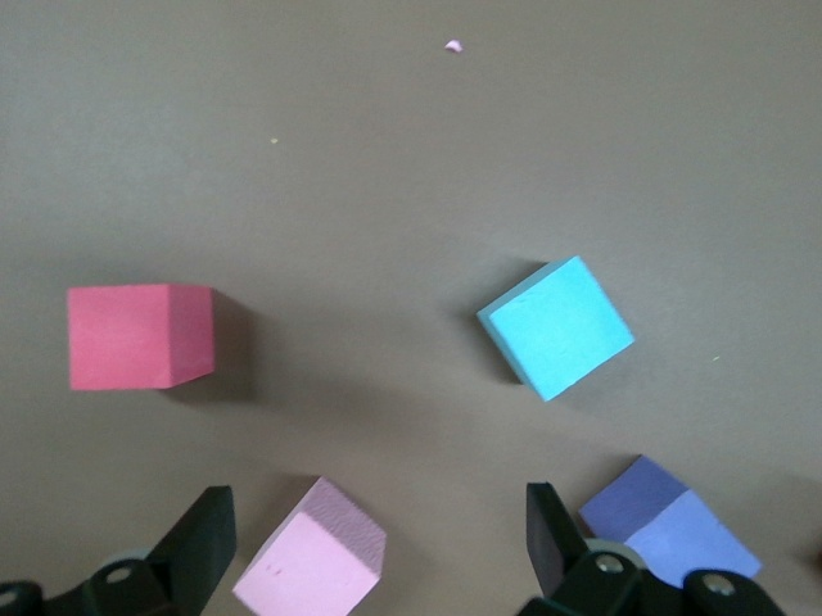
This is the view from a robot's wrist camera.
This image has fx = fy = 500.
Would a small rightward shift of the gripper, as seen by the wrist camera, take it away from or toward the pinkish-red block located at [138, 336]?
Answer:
Away from.
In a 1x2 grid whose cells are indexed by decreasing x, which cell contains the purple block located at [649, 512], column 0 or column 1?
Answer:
Column 0.
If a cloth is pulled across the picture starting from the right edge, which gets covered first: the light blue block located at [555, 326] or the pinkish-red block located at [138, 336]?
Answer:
The light blue block.
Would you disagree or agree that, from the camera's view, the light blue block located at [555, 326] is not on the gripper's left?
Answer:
Agree.
